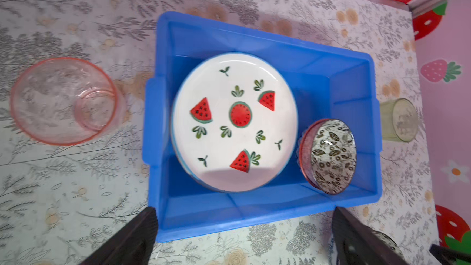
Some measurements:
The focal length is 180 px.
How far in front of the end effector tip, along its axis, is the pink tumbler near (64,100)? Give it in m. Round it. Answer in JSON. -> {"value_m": 0.17}
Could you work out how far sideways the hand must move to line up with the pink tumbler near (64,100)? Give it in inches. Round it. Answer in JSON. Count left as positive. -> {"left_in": 10}
